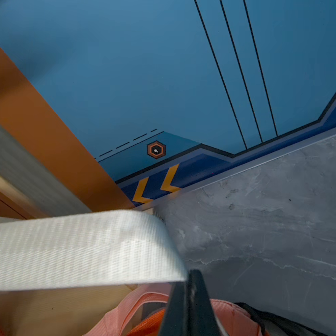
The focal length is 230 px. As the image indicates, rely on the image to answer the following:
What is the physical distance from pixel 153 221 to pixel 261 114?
0.42 m

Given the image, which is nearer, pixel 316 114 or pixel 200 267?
pixel 200 267

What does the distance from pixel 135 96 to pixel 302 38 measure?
32.2 centimetres

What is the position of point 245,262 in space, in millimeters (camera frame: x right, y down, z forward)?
(126, 142, 364)

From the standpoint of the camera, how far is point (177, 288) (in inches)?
3.29

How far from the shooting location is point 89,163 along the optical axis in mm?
540

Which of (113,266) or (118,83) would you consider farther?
(118,83)

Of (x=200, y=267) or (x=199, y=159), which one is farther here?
(x=199, y=159)

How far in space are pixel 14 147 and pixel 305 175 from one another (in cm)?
45.2

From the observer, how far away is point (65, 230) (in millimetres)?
130

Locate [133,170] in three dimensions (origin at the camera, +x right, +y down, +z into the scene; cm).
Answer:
(-7.9, 0.4, 55.4)

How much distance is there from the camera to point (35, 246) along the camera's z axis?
0.13 meters

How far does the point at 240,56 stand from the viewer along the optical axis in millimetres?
395

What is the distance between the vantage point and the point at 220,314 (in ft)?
0.77

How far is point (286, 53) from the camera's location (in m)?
0.39

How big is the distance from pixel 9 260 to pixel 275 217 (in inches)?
14.71

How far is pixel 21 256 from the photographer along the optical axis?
133 millimetres

